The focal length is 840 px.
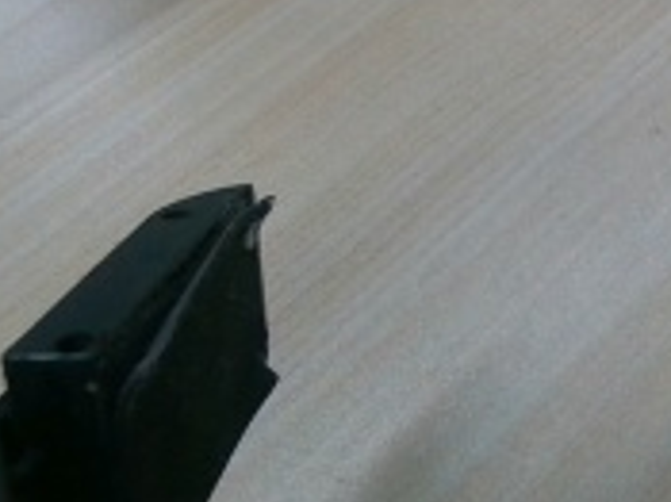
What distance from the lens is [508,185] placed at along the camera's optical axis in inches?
5.72

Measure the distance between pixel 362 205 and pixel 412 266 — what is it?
0.016m

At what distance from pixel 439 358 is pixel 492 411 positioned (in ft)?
0.041

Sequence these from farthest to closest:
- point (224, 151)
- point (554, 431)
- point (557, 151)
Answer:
point (224, 151)
point (557, 151)
point (554, 431)

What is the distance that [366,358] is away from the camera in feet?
0.451

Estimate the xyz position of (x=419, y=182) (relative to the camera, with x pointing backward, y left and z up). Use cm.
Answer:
(-15.1, -1.6, 1.3)

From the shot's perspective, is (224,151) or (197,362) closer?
(197,362)

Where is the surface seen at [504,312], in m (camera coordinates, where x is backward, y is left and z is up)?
(-0.134, -0.028, -0.010)

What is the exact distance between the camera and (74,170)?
0.569ft

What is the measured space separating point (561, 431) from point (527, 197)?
0.042 meters

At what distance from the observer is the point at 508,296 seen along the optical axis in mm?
135

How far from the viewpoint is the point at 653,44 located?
152 mm

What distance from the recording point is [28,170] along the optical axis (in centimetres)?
17.6

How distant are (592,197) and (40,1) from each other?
0.136 metres

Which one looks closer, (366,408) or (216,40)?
(366,408)

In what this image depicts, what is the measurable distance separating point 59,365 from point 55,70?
134 mm

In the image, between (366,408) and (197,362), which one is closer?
(197,362)

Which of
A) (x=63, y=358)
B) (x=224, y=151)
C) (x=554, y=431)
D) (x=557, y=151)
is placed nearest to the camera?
(x=63, y=358)

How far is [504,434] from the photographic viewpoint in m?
0.125

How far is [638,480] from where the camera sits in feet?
0.382

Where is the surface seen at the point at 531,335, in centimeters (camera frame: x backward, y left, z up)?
(-13.1, -3.1, -1.4)

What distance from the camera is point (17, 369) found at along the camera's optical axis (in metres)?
0.072

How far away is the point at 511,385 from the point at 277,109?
0.074 metres
